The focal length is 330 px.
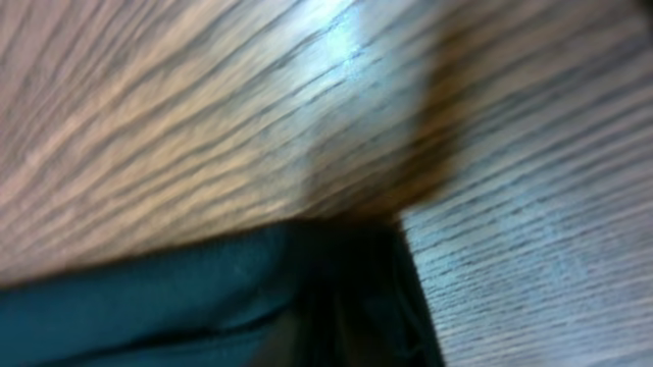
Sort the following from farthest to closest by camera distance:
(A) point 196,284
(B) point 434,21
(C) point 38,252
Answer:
(C) point 38,252 → (A) point 196,284 → (B) point 434,21

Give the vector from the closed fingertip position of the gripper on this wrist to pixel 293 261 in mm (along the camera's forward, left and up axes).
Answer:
(21, 10, 7)

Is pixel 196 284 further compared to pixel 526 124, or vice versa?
pixel 196 284

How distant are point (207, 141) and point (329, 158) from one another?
1.60 inches

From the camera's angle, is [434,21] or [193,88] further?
[193,88]

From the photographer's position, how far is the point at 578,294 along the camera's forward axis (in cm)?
9.9

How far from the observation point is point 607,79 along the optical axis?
75 millimetres

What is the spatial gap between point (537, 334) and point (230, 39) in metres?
0.134

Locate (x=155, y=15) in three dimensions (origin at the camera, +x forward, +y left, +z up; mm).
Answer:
(94, 48, 48)

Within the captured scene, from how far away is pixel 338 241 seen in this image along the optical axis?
110 mm

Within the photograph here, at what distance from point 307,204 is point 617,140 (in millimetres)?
84

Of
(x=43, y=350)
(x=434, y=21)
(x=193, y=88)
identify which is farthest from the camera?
(x=43, y=350)

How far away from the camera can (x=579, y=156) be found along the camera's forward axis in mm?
84

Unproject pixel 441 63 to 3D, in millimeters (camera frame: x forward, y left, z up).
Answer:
(82, -29, 30)

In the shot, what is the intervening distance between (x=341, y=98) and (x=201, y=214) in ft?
0.223

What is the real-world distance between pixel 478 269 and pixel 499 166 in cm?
3.5

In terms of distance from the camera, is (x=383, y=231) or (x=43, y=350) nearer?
(x=383, y=231)

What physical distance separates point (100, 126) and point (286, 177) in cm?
7.0

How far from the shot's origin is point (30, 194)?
14.0 cm

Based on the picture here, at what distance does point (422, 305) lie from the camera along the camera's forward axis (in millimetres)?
114

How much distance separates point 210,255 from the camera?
0.124m

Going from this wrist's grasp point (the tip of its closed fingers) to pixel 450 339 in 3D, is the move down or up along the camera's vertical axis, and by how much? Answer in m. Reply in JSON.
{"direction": "down", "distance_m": 0.022}

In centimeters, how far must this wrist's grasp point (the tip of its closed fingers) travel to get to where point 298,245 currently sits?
2.4

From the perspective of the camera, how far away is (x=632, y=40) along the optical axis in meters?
0.072

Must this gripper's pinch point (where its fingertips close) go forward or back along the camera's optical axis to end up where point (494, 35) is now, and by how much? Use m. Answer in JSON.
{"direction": "back", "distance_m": 0.018}

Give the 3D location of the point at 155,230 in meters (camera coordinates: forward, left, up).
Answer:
(0.131, 0.067, -0.019)

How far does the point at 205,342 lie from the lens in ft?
0.472
